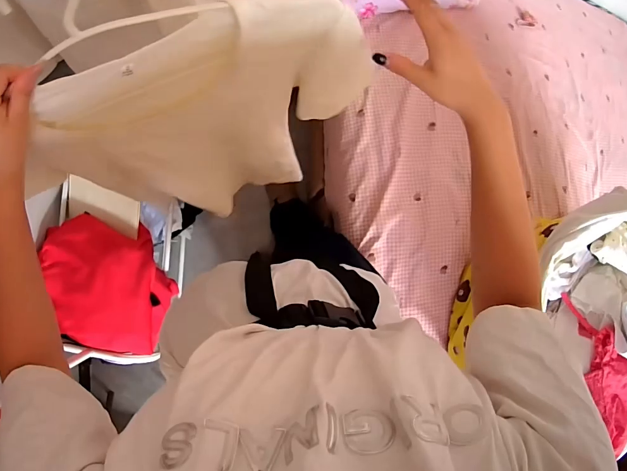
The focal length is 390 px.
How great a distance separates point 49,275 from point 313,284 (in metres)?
0.722

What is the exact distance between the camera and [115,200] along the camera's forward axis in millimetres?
928

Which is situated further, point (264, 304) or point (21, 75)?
point (264, 304)

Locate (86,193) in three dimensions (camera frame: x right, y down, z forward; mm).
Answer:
(-630, -119, 947)

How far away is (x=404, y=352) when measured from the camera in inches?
9.82

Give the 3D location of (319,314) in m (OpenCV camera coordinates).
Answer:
(0.007, 0.078, 0.383)

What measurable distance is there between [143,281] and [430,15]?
0.795m

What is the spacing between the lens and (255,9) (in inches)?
9.80

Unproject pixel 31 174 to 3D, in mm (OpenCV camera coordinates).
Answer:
(-370, -81, 411)

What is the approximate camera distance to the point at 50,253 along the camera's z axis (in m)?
0.801

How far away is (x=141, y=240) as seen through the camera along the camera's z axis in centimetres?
89.1

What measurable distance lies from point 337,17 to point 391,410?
291 millimetres

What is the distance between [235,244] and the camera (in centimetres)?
131.7

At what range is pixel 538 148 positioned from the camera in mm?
862

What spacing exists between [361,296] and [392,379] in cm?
21.5

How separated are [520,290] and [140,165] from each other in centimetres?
44.3

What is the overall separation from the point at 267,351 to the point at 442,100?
26.3cm

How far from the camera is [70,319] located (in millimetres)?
773

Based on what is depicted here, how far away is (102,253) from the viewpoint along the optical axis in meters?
0.816
